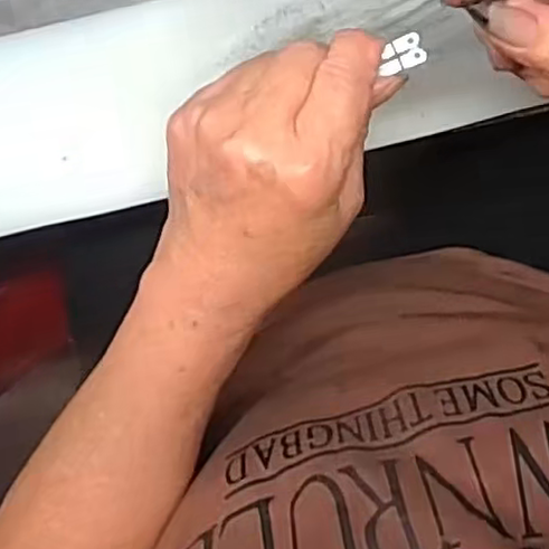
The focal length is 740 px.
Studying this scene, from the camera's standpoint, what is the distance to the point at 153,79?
350 mm

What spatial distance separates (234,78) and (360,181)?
0.060 m

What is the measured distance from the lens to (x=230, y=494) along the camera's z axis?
0.954ft

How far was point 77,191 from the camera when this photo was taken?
35.5 cm

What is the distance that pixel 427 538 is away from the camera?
247mm

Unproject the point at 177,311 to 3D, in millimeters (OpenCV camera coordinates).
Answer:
(-35, 11, 282)

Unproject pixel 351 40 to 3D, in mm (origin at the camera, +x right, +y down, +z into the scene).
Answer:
(28, -84, 254)

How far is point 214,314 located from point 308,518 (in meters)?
0.075

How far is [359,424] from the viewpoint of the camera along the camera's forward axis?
29.8 cm

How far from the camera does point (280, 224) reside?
0.250 meters

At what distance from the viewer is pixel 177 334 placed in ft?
0.928

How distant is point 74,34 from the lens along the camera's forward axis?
0.347 meters

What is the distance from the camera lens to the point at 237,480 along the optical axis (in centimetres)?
29.6

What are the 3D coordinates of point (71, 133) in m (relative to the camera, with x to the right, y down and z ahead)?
(-0.097, -0.069, 0.353)

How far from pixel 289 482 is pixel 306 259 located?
79 mm
